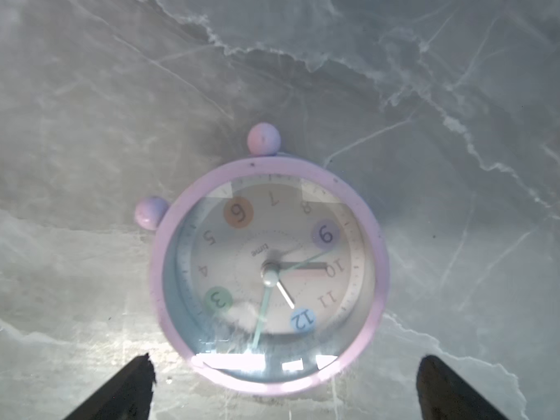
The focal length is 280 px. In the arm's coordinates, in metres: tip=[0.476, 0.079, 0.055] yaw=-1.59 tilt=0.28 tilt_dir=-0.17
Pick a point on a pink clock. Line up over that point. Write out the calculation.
Pink clock: pixel (270, 273)
Where the gripper would land: (285, 341)
Error right in the picture ≈ -0.006 m
Error up in the picture ≈ 0.027 m
Picture right, in the arm's axes = (cos(yaw), sin(yaw)) = (cos(-1.59), sin(-1.59)) = (-0.019, -1.000)
Picture up, in the arm's axes = (-sin(yaw), cos(yaw)) = (1.000, -0.019)
Move = error right × picture right + error up × picture up = -0.006 × (-0.019, -1.000) + 0.027 × (1.000, -0.019) = (0.027, 0.005) m
Goal = tip + move = (0.476, 0.079) + (0.027, 0.005) = (0.503, 0.084) m
Distance to move = √(0.027² + 0.005²) = 0.027 m
Lined up already (within 0.02 m)? 0.027 ≥ 0.02, so no
